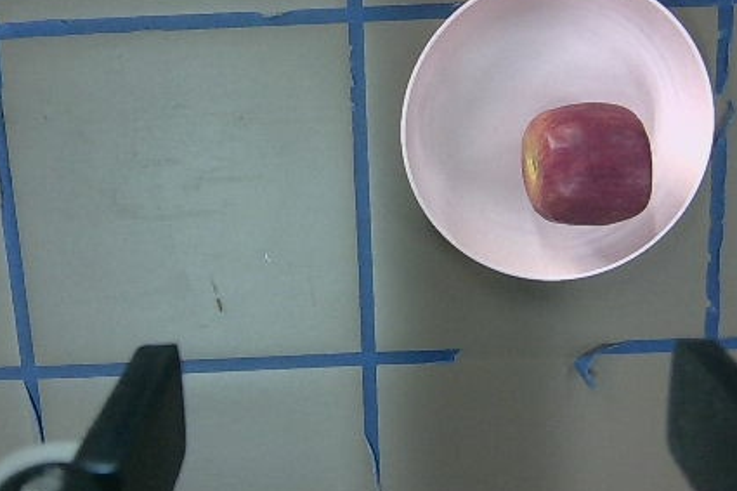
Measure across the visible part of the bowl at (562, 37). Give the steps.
Actual size ≈ 19.5 cm
Edges: (401, 125), (713, 125)
Apparent size = 713 - 401 = 312 px
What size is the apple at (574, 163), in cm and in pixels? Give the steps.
Actual size ≈ 7.3 cm
Edges: (522, 163), (651, 163)
Apparent size = 651 - 522 = 129 px
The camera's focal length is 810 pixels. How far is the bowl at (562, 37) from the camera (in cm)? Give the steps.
Depth = focal length * actual size / apparent size = 810 * 19.5 / 312 = 50.6 cm
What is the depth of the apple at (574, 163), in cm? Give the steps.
Depth = focal length * actual size / apparent size = 810 * 7.3 / 129 = 45.8 cm
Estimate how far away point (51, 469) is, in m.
0.103
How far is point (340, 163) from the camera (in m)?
0.538
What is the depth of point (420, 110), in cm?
51.4
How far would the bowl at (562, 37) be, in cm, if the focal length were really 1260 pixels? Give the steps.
Depth = focal length * actual size / apparent size = 1260 * 19.5 / 312 = 78.8 cm
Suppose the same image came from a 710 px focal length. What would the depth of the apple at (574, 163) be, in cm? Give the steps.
Depth = focal length * actual size / apparent size = 710 * 7.3 / 129 = 40.2 cm
